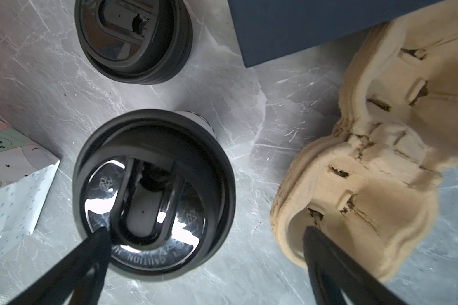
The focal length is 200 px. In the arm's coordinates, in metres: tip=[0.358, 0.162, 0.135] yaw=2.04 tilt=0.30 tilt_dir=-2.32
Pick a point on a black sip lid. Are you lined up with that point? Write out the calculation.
Black sip lid: pixel (132, 17)
Going straight down, the gripper lands at: (204, 236)
Offset right in the picture ≈ -0.058 m
Offset up in the picture ≈ 0.110 m
Picture right, in the arm's axes = (cos(yaw), sin(yaw)) = (cos(2.04), sin(2.04)) = (-0.452, 0.892)
Picture up, in the arm's axes = (-sin(yaw), cos(yaw)) = (-0.892, -0.452)
Move = offset right × picture right + offset up × picture up = -0.058 × (-0.452, 0.892) + 0.110 × (-0.892, -0.452) = (-0.072, -0.101) m
Goal = tip + move = (0.358, 0.162) + (-0.072, -0.101) = (0.286, 0.061) m
Length of the move = √((-0.072)² + (-0.101)²) = 0.124 m
Lined up (within 0.02 m)? 0.124 ≥ 0.02, so no
